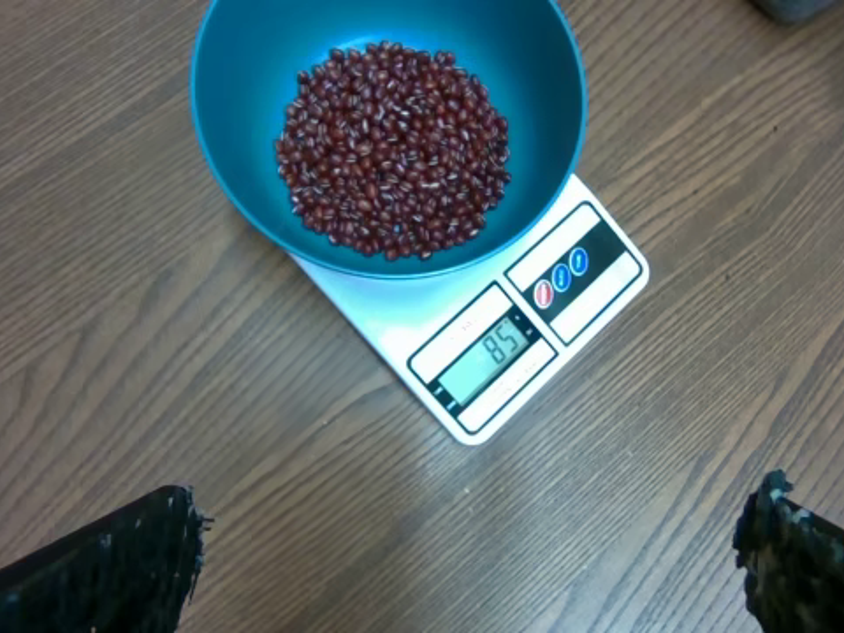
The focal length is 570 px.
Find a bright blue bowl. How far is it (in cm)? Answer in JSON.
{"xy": [262, 41], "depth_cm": 26.8}
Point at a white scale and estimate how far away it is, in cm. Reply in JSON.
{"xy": [479, 331], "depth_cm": 31.4}
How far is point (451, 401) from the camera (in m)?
0.309
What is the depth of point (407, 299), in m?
0.309
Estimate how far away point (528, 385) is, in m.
0.318
